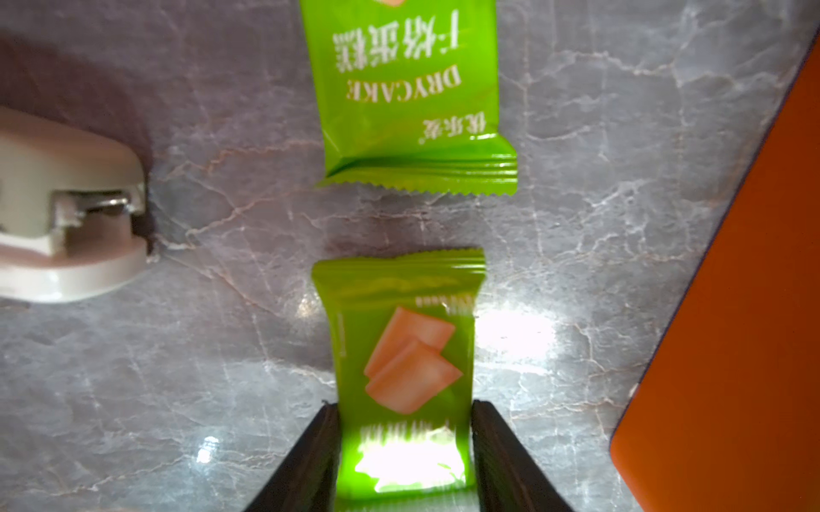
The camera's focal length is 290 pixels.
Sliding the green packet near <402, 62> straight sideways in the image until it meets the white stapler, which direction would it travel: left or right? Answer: left
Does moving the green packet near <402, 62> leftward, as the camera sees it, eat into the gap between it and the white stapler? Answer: yes
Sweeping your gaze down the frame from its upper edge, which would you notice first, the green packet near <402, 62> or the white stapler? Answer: the green packet
